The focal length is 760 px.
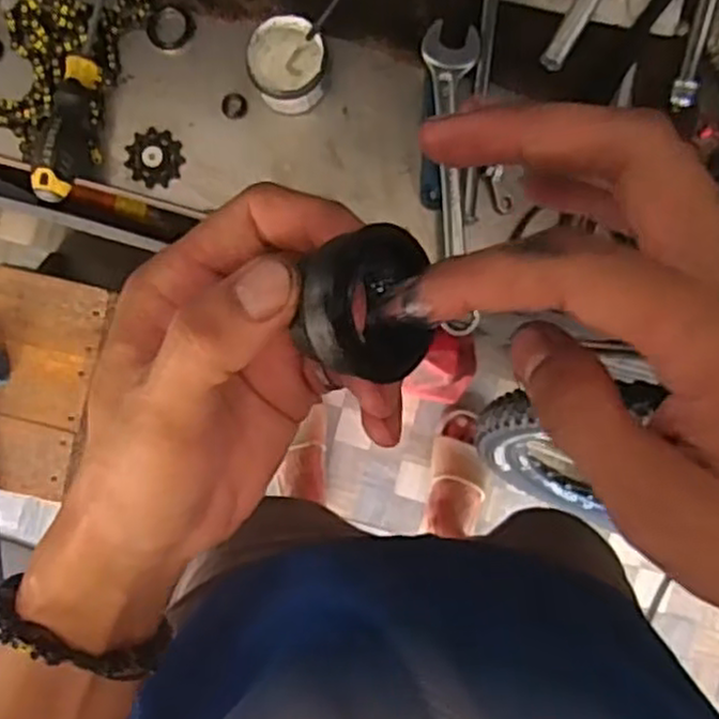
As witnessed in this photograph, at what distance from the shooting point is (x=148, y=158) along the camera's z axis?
0.55 meters

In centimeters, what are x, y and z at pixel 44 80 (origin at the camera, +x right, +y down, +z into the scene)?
(-23.5, -20.8, 54.9)

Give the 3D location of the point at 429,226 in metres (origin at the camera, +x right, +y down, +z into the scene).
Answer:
(0.049, -0.098, 0.561)

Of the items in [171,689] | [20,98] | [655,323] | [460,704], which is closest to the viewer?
[655,323]

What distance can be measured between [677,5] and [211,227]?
0.46 metres

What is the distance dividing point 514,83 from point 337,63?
0.418 ft

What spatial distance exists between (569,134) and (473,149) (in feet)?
0.08

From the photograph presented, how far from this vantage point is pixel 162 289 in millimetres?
241

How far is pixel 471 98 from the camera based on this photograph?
55.2 centimetres

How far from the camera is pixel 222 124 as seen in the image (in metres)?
0.56

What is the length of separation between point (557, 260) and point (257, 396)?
0.433 ft

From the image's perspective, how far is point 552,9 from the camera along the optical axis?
0.56 metres

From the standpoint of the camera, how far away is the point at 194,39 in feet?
1.83

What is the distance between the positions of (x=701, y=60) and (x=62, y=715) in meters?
0.56

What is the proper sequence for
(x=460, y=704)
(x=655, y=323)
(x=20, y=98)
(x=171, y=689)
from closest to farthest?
(x=655, y=323)
(x=460, y=704)
(x=171, y=689)
(x=20, y=98)

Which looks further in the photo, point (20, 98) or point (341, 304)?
point (20, 98)

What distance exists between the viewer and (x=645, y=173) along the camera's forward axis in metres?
0.20

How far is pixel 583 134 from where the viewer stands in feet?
0.66

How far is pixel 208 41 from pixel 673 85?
0.33m

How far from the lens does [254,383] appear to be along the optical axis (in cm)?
27.5

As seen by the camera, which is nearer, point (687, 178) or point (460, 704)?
point (687, 178)

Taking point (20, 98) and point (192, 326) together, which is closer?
point (192, 326)

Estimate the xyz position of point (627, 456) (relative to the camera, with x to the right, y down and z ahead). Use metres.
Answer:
(0.066, 0.024, 0.197)
